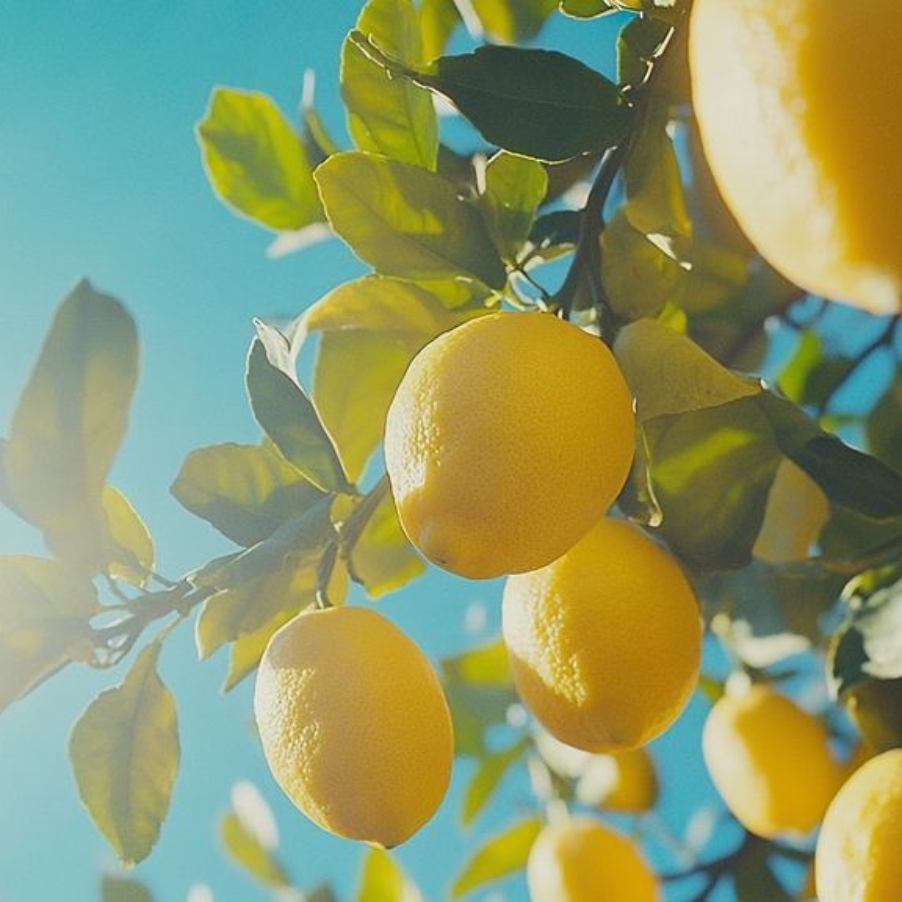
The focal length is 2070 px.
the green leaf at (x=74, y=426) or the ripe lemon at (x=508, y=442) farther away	The green leaf
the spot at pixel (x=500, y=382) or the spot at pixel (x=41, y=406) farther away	The spot at pixel (x=41, y=406)
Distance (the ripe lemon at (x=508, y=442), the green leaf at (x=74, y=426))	16.3 cm
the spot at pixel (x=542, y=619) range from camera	61.9 cm
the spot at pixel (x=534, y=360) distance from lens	54.2 cm
